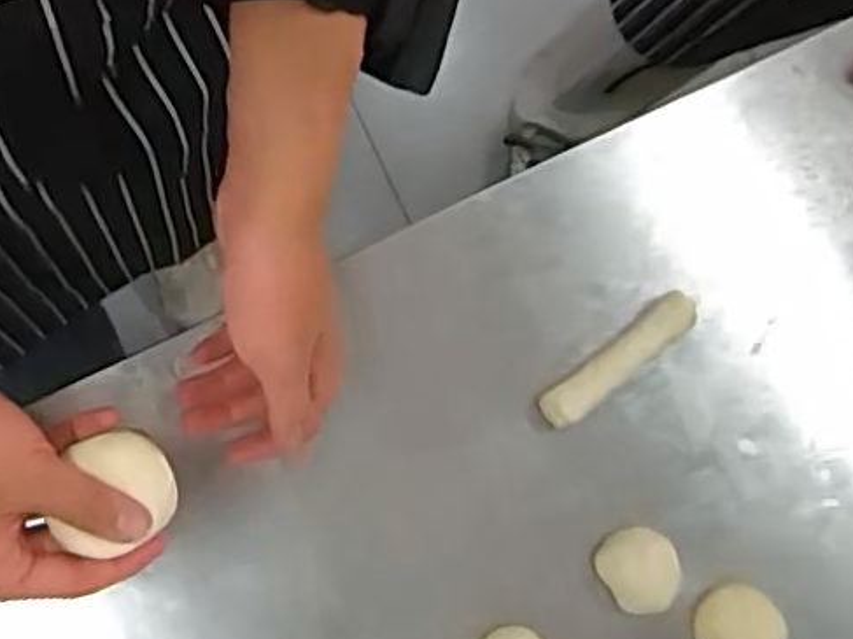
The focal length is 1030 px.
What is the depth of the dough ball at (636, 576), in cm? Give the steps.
Opposite edges: (592, 568), (681, 568)
Physical size ≈ 5.3 cm
Size in pixels = 681 - 592 = 89 px
Depth = focal length × physical size / size in pixels = 1030 × 5.3 / 89 = 61.3 cm
